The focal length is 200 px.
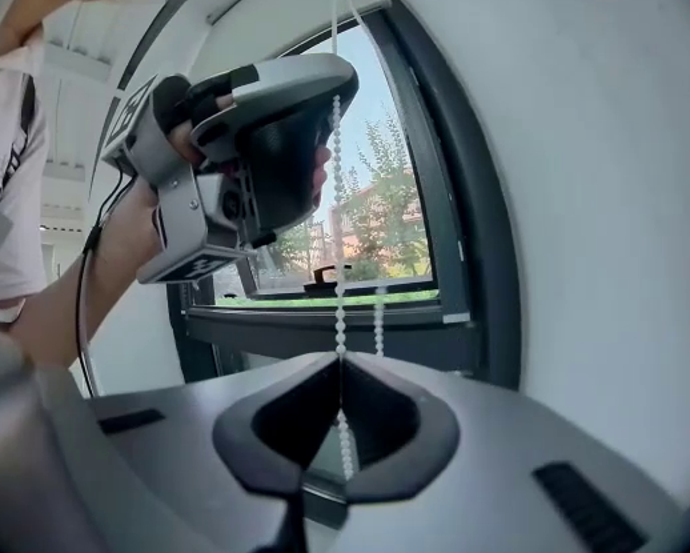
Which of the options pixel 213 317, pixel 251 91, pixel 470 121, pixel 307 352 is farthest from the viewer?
pixel 213 317

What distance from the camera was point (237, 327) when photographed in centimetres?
41.3

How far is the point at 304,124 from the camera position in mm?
107

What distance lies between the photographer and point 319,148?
0.123 metres

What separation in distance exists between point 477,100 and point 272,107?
21.5cm

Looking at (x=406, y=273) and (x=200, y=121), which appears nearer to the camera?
(x=200, y=121)

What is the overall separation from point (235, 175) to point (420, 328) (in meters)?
0.271

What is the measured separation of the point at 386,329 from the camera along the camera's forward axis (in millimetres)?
280

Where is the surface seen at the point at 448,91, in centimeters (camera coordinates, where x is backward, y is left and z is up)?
(-17.0, -13.1, 22.5)

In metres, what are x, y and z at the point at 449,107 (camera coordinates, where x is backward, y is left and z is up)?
(-0.174, -0.128, 0.199)

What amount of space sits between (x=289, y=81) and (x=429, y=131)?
0.222m

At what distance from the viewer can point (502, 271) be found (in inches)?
6.82

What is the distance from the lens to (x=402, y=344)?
27.3 cm

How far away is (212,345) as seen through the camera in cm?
59.9

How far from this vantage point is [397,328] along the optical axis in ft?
0.899

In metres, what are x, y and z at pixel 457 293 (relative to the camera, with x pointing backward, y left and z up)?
(-0.226, -0.136, -0.023)

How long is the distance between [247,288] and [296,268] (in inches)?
9.79

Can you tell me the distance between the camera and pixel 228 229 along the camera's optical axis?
0.108 meters

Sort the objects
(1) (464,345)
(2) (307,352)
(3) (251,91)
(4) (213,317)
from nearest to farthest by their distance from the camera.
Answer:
(3) (251,91), (1) (464,345), (2) (307,352), (4) (213,317)

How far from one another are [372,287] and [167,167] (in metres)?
0.492

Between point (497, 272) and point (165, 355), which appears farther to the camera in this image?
point (165, 355)

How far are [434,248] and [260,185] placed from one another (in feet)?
0.674
